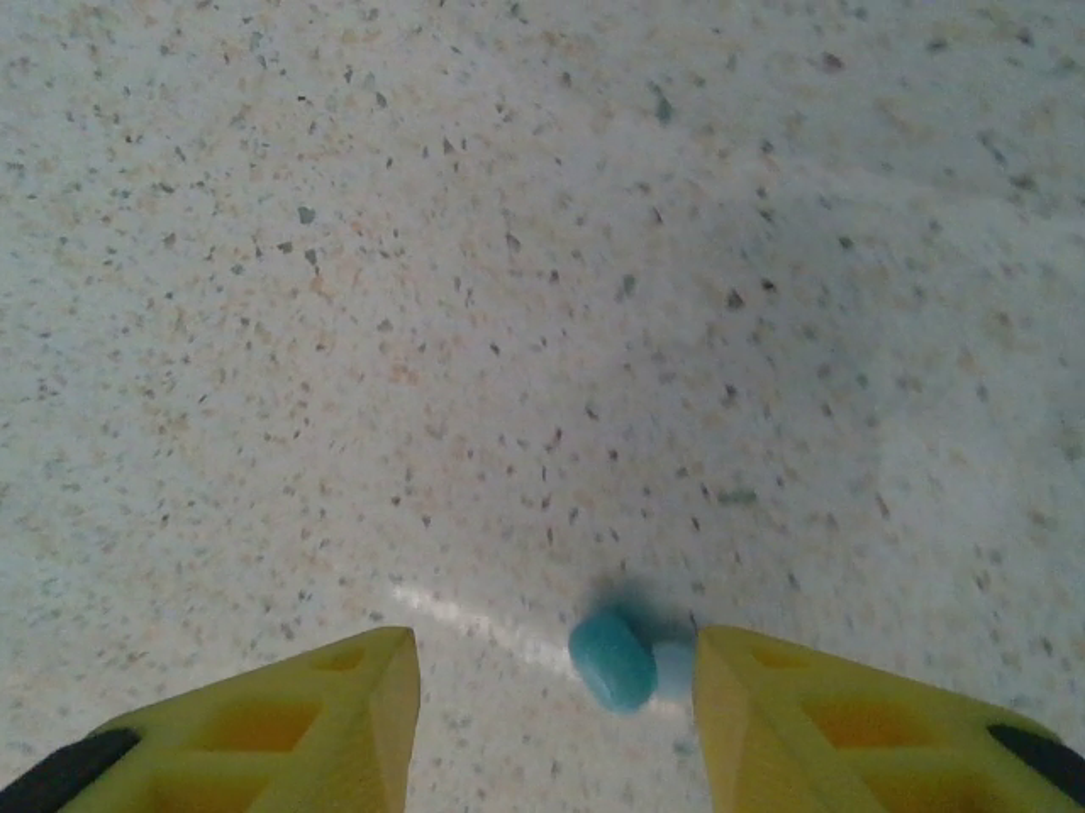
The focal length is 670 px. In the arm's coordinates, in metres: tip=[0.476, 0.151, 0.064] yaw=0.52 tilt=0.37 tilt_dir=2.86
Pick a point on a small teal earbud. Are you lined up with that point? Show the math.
Small teal earbud: pixel (612, 658)
Spot straight below the gripper: (615, 533)
Offset right in the image ≈ 0.001 m
Offset up in the image ≈ -0.022 m
Image right, in the arm's axes = (cos(yaw), sin(yaw)) = (cos(0.52), sin(0.52)) = (0.868, 0.497)
Image up, in the arm's axes = (-sin(yaw), cos(yaw)) = (-0.497, 0.868)
Move = offset right · image right + offset up · image up = 0.001 · (0.868, 0.497) + (-0.022) · (-0.497, 0.868) = (0.012, -0.019) m
Goal = tip + move = (0.476, 0.151) + (0.012, -0.019) = (0.488, 0.132) m
Length of the move = √(0.012² + (-0.019)²) = 0.022 m
Lined up (within 0.02 m)? 0.022 ≥ 0.02, so no
